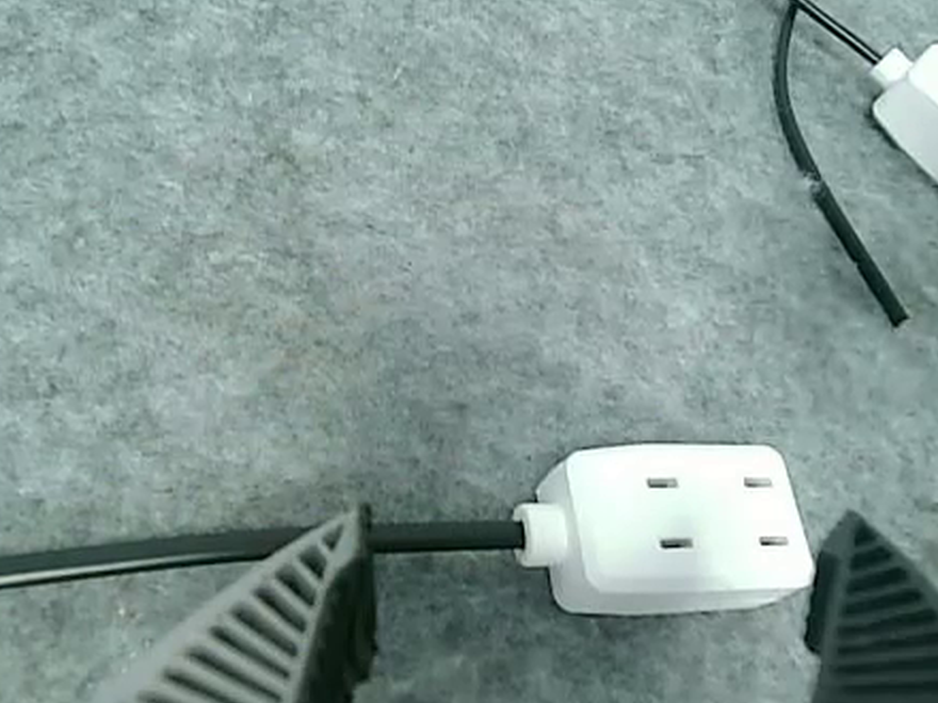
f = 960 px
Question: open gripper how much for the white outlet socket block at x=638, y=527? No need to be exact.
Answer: 3cm.

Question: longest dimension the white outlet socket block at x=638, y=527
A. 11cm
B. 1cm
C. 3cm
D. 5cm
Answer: D. 5cm

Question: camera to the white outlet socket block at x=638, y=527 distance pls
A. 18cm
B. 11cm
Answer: A. 18cm

